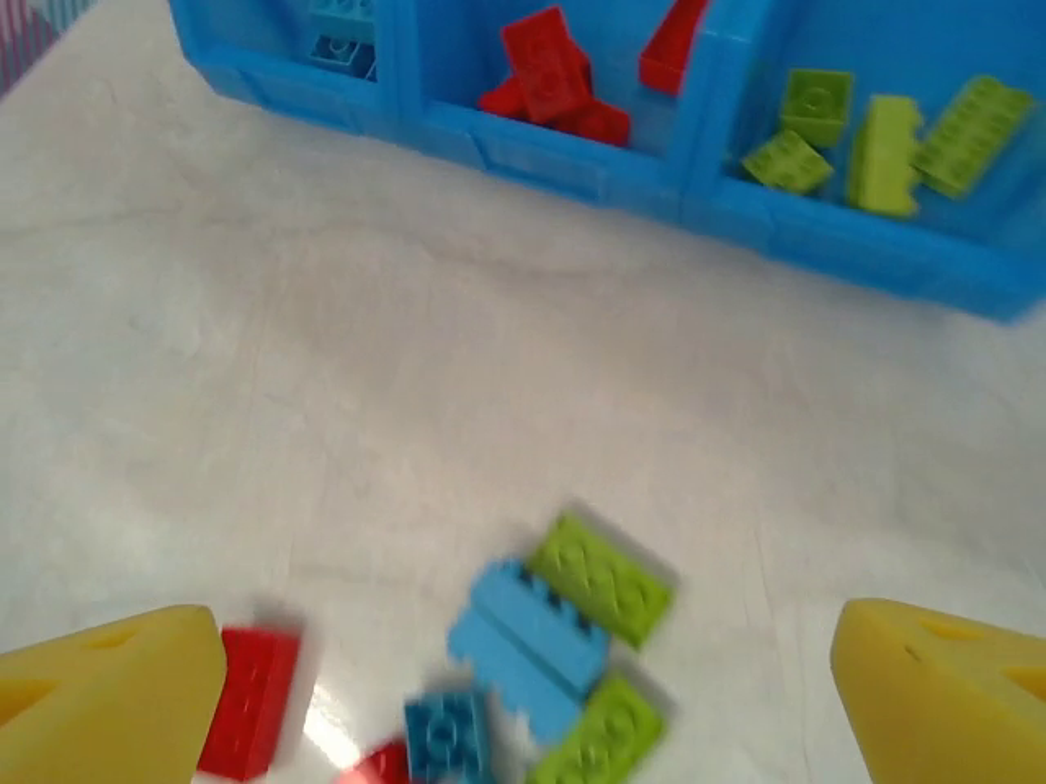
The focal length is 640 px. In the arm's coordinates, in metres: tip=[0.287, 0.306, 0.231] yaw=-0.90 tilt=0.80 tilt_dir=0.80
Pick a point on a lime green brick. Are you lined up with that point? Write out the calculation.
Lime green brick: at (585, 570)
Going straight down, the gripper lands at: (587, 621)
Gap right in the picture ≈ 0.000 m
Gap up in the picture ≈ 0.023 m
Picture right, in the arm's axes = (cos(yaw), sin(yaw)) = (cos(-0.90), sin(-0.90)) = (0.622, -0.783)
Picture up, in the arm's axes = (-sin(yaw), cos(yaw)) = (0.783, 0.622)
Move = gap right × picture right + gap up × picture up = 0.000 × (0.622, -0.783) + 0.023 × (0.783, 0.622) = (0.018, 0.014) m
Goal = tip + move = (0.287, 0.306) + (0.018, 0.014) = (0.305, 0.320) m
Length of the move = √(0.018² + 0.014²) = 0.023 m
Lined up (within 0.02 m)? 0.023 ≥ 0.02, so no
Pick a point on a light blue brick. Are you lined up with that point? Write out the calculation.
Light blue brick: at (514, 596)
Going straight down, the gripper lands at: (587, 621)
Gap right in the picture ≈ -0.031 m
Gap up in the picture ≈ 0.011 m
Picture right, in the arm's axes = (cos(yaw), sin(yaw)) = (cos(-0.90), sin(-0.90)) = (0.622, -0.783)
Picture up, in the arm's axes = (-sin(yaw), cos(yaw)) = (0.783, 0.622)
Move = gap right × picture right + gap up × picture up = -0.031 × (0.622, -0.783) + 0.011 × (0.783, 0.622) = (-0.011, 0.031) m
Goal = tip + move = (0.287, 0.306) + (-0.011, 0.031) = (0.276, 0.337) m
Length of the move = √((-0.011)² + 0.031²) = 0.033 m
Lined up (within 0.02 m)? 0.033 ≥ 0.02, so no
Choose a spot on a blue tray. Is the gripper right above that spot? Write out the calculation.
Blue tray: at (971, 253)
Going straight down, the gripper lands at: (587, 621)
Gap right in the picture ≈ 0.166 m
Gap up in the picture ≈ 0.140 m
Picture right, in the arm's axes = (cos(yaw), sin(yaw)) = (cos(-0.90), sin(-0.90)) = (0.622, -0.783)
Picture up, in the arm's axes = (-sin(yaw), cos(yaw)) = (0.783, 0.622)
Move = gap right × picture right + gap up × picture up = 0.166 × (0.622, -0.783) + 0.140 × (0.783, 0.622) = (0.213, -0.043) m
Goal = tip + move = (0.287, 0.306) + (0.213, -0.043) = (0.500, 0.263) m
Length of the move = √(0.213² + (-0.043)²) = 0.217 m
Lined up (within 0.02 m)? 0.217 ≥ 0.02, so no
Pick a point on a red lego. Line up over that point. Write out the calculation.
Red lego: at (259, 654)
Going straight down, the gripper lands at: (587, 621)
Gap right in the picture ≈ -0.154 m
Gap up in the picture ≈ -0.013 m
Picture right, in the arm's axes = (cos(yaw), sin(yaw)) = (cos(-0.90), sin(-0.90)) = (0.622, -0.783)
Picture up, in the arm's axes = (-sin(yaw), cos(yaw)) = (0.783, 0.622)
Move = gap right × picture right + gap up × picture up = -0.154 × (0.622, -0.783) + (-0.013) × (0.783, 0.622) = (-0.106, 0.112) m
Goal = tip + move = (0.287, 0.306) + (-0.106, 0.112) = (0.181, 0.418) m
Length of the move = √((-0.106)² + 0.112²) = 0.154 m
Already lined up (within 0.02 m)? 0.154 ≥ 0.02, so no
